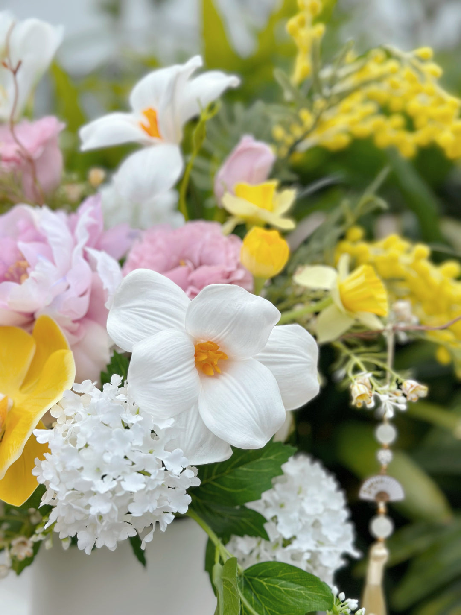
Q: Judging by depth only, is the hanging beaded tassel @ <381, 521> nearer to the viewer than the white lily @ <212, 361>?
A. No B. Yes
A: A. No
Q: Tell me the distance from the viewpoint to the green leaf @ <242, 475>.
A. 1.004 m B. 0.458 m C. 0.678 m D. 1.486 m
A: B. 0.458 m
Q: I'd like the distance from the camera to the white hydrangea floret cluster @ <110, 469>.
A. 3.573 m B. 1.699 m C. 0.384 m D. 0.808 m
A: C. 0.384 m
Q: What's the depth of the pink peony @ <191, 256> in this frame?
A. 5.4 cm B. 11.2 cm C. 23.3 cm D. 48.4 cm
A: D. 48.4 cm
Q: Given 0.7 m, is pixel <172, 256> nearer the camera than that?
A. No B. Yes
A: B. Yes
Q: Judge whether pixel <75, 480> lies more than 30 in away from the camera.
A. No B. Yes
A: A. No
